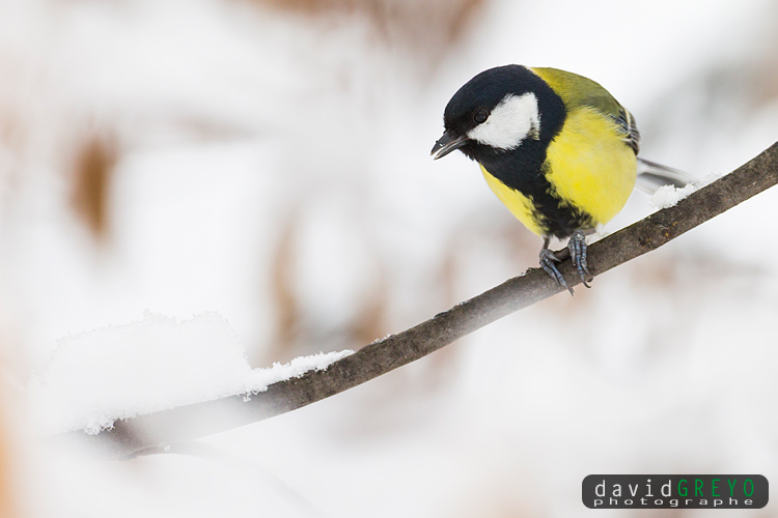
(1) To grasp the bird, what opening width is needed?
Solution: 6.0 cm
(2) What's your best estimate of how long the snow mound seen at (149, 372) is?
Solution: 9.8 cm
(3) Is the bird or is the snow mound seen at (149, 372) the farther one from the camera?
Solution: The bird
